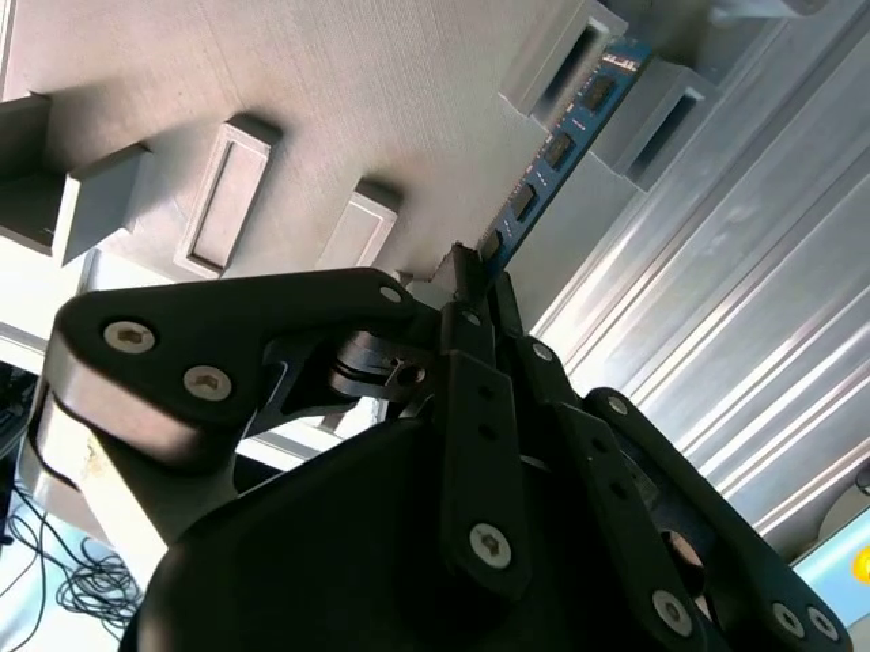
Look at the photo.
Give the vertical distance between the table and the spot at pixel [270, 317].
0.113 meters
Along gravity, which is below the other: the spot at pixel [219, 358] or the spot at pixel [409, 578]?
The spot at pixel [219, 358]
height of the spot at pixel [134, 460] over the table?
0.141 meters
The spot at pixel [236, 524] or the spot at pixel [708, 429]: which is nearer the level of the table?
The spot at pixel [708, 429]
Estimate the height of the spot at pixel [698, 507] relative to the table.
0.126 meters
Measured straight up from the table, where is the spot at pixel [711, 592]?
0.139 meters
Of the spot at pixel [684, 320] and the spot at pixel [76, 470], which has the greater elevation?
The spot at pixel [76, 470]
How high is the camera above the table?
0.194 meters
